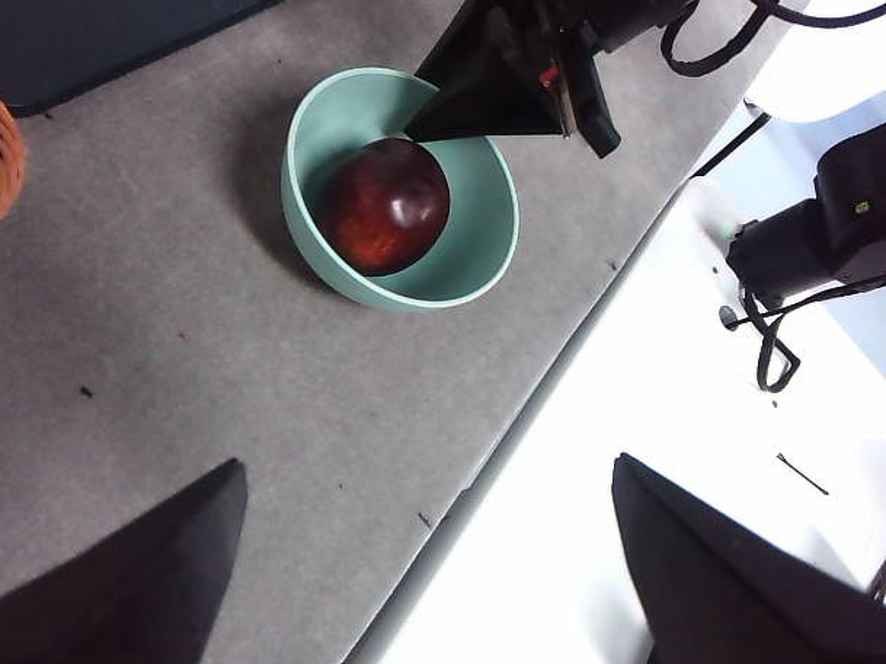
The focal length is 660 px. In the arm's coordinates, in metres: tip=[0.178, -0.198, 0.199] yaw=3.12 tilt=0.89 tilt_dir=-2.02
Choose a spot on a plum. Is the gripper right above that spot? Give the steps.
Plum: pixel (384, 206)
Going straight down, the gripper lands at: (237, 554)
Gap right in the picture ~ 0.037 m
Gap up in the picture ~ 0.143 m
Picture right, in the arm's axes = (cos(yaw), sin(yaw)) = (cos(3.12), sin(3.12)) = (-1.000, 0.022)
Picture up, in the arm's axes = (-sin(yaw), cos(yaw)) = (-0.022, -1.000)
Move = gap right * picture right + gap up * picture up = 0.037 * (-1.000, 0.022) + 0.143 * (-0.022, -1.000) = (-0.040, -0.142) m
New position = tip + move = (0.178, -0.198) + (-0.040, -0.142) = (0.138, -0.340) m
Length of the move = sqrt((-0.040)**2 + (-0.142)**2) = 0.148 m
Lined up (within 0.02 m)? 0.148 >= 0.02, so no
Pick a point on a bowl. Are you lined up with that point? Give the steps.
Bowl: pixel (470, 251)
Going straight down, the gripper lands at: (237, 554)
Gap right in the picture ~ 0.095 m
Gap up in the picture ~ 0.147 m
Picture right, in the arm's axes = (cos(yaw), sin(yaw)) = (cos(3.12), sin(3.12)) = (-1.000, 0.022)
Picture up, in the arm's axes = (-sin(yaw), cos(yaw)) = (-0.022, -1.000)
Move = gap right * picture right + gap up * picture up = 0.095 * (-1.000, 0.022) + 0.147 * (-0.022, -1.000) = (-0.098, -0.145) m
New position = tip + move = (0.178, -0.198) + (-0.098, -0.145) = (0.080, -0.343) m
Length of the move = sqrt((-0.098)**2 + (-0.145)**2) = 0.175 m
Lined up (within 0.02 m)? 0.175 >= 0.02, so no
